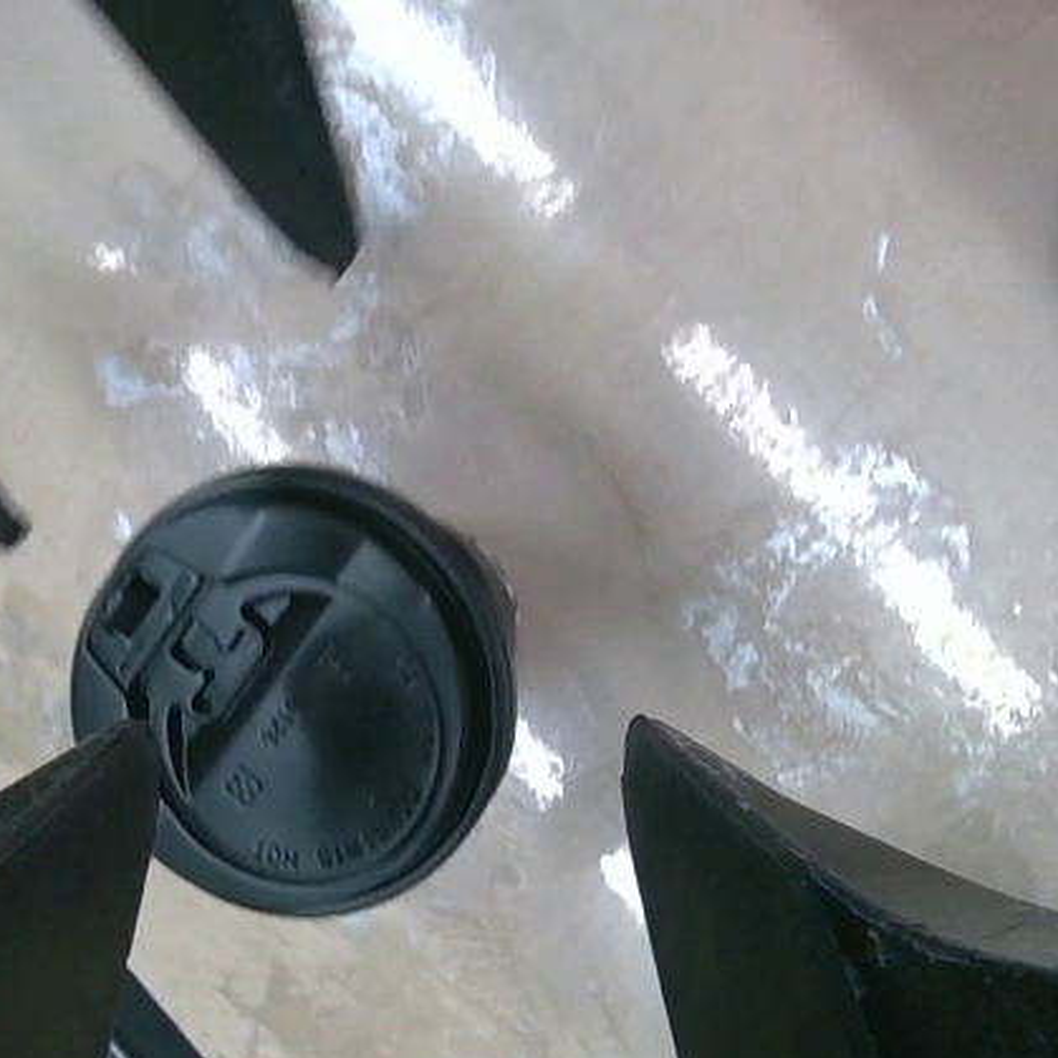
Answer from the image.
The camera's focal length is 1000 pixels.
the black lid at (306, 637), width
8.2 cm
